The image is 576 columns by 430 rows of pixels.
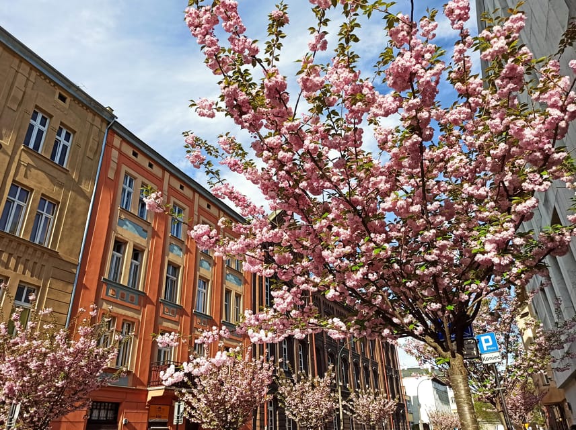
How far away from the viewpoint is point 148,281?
18750 mm

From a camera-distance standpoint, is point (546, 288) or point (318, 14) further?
point (546, 288)

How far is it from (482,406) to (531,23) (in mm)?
44835

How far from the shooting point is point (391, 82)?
5.91 meters

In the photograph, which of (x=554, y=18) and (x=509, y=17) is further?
(x=554, y=18)

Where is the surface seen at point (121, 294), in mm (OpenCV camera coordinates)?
(-7123, 3410, 16969)

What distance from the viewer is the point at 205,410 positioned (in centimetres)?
1686

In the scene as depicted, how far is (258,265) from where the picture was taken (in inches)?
324

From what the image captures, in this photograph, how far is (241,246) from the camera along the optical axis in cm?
809

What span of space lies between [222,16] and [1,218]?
11277mm

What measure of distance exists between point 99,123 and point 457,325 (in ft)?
56.7

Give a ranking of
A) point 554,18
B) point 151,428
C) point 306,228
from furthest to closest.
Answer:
point 151,428 > point 554,18 > point 306,228

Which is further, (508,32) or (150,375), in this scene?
(150,375)

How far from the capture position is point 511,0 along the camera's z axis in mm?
14180

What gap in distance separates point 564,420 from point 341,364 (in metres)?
18.1

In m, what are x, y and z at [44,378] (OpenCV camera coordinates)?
(-6.25, 4.21, 10.20)

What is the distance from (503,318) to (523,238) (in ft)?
37.1

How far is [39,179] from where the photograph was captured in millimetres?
14688

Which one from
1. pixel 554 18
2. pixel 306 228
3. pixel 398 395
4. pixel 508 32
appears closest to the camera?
pixel 508 32

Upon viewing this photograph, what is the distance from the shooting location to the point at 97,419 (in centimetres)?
1463

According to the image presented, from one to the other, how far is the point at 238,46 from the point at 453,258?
16.7 feet

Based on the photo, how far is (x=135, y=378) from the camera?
53.9 feet

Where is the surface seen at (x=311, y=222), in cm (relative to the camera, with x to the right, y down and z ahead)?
(43, 13, 732)
